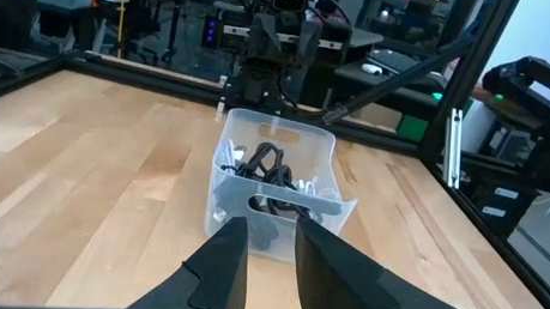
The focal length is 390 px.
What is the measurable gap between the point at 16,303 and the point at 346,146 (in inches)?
25.83

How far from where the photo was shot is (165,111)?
715 mm

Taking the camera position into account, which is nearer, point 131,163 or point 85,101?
point 131,163

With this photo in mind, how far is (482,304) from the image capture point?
1.408 feet

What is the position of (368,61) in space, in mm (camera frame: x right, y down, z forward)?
(320, -323, 1401)

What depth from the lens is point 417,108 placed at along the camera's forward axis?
1.081 meters

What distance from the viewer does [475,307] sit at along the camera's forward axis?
1.381ft

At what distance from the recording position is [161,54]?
9.500 ft

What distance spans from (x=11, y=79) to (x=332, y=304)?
0.705 meters

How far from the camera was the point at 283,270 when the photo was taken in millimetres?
386

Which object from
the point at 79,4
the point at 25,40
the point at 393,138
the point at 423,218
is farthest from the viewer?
the point at 25,40

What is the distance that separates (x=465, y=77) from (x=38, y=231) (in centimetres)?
74.6

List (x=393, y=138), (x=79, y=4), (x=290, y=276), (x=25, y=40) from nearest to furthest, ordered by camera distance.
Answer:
(x=290, y=276), (x=393, y=138), (x=79, y=4), (x=25, y=40)

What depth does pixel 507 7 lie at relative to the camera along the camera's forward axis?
706 millimetres

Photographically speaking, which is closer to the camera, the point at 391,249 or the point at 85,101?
the point at 391,249

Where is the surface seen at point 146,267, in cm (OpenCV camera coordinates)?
(-11.5, 10.2, 33.5)

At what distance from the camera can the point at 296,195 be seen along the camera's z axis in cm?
37.5

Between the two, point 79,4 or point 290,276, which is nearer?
point 290,276

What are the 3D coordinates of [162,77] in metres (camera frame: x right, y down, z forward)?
(-0.250, -0.170, 0.841)

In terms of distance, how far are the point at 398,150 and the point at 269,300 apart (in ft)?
1.965

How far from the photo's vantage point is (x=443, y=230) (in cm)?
57.1

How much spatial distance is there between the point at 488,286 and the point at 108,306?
417mm

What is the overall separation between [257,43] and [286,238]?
0.298 meters
